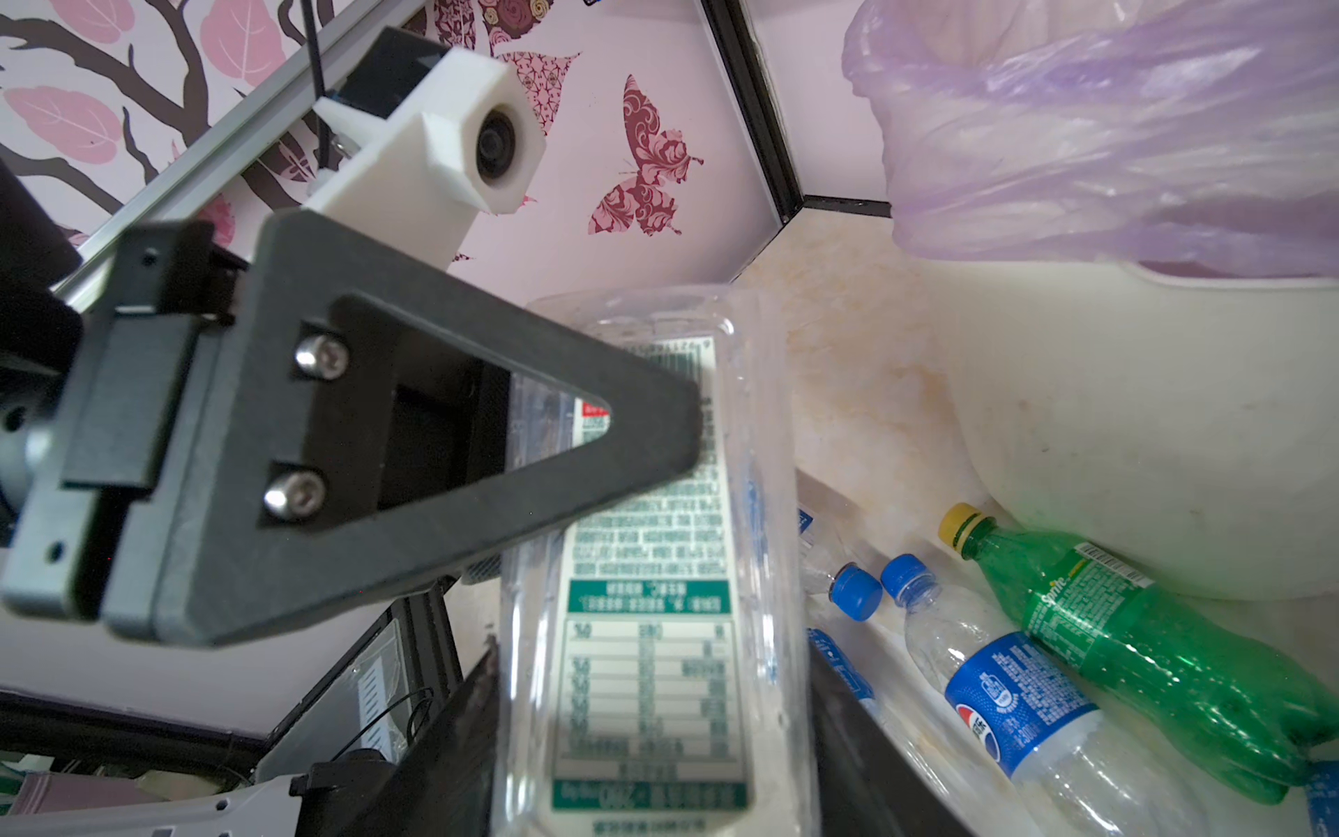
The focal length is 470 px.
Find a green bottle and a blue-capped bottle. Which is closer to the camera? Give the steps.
Green bottle: pixel (1104, 608), depth ~ 23.8 cm
Blue-capped bottle: pixel (1095, 786), depth ~ 21.3 cm
Comparison: 21.3 < 23.8
Answer: blue-capped bottle
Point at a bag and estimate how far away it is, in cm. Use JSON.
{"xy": [1095, 129], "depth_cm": 11.4}
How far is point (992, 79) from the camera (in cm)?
12.8
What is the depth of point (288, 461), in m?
0.073
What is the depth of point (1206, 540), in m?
0.221
